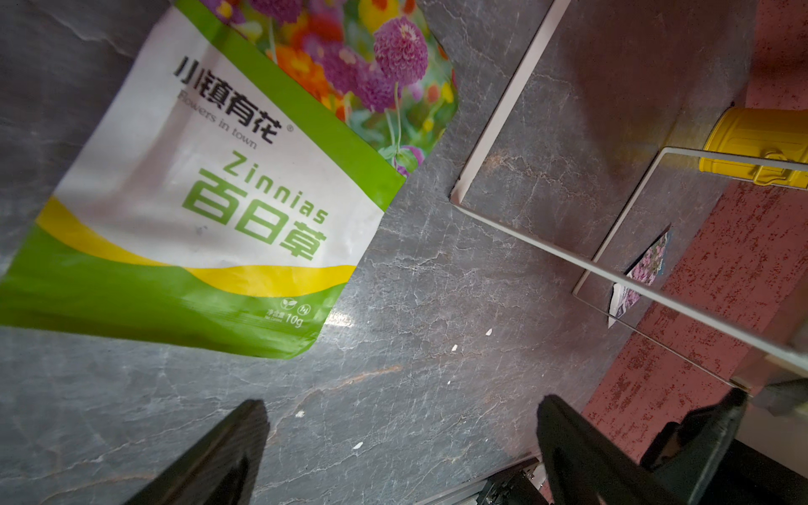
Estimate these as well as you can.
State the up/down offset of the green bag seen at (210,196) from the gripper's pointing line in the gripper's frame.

up 0.055 m

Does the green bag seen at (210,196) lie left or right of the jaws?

left

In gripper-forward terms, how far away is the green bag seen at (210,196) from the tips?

0.046 m

